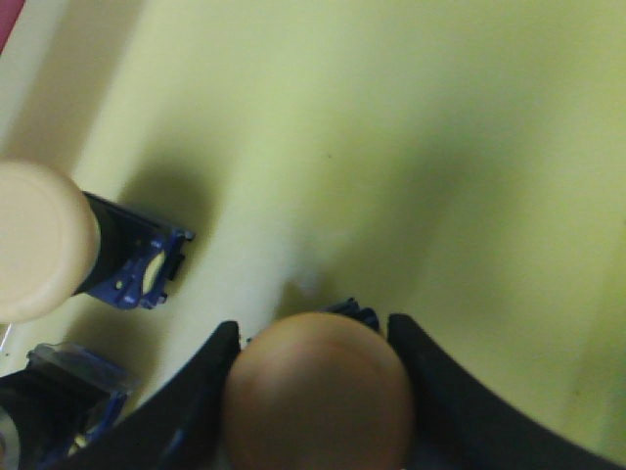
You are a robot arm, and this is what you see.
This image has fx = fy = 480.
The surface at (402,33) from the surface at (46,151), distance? Roughly 14.4 cm.
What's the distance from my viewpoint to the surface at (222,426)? Roughly 8.6 cm.
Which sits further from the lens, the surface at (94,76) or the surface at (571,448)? The surface at (94,76).
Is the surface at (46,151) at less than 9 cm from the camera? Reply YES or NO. NO.
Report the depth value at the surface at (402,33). Roughly 19.2 cm.
